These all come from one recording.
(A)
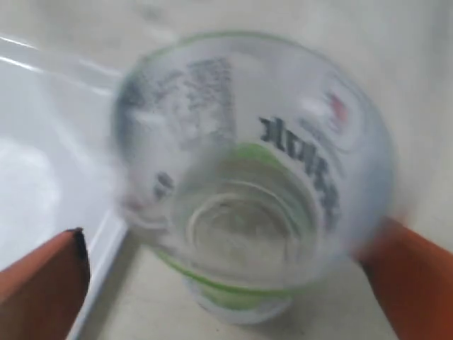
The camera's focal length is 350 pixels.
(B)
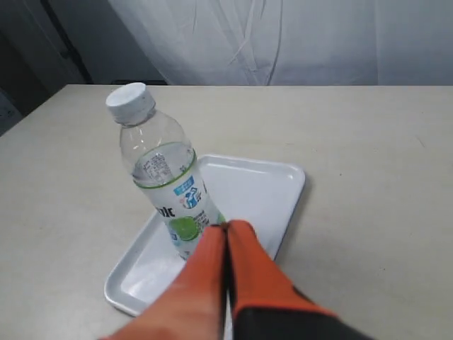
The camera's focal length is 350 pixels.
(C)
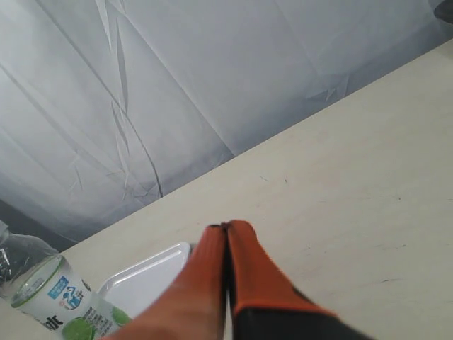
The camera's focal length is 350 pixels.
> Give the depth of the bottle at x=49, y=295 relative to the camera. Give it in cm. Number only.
39.0
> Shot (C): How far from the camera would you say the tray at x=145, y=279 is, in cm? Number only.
55.2
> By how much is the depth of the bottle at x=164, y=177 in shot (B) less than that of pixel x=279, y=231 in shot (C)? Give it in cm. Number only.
11.1
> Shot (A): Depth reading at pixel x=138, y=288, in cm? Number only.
19.9
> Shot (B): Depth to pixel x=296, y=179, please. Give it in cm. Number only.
49.9
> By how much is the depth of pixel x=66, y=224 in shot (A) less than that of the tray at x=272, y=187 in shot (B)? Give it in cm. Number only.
28.8
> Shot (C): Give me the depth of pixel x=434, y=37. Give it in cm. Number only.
63.9
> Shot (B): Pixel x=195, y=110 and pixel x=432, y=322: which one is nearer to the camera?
pixel x=432, y=322
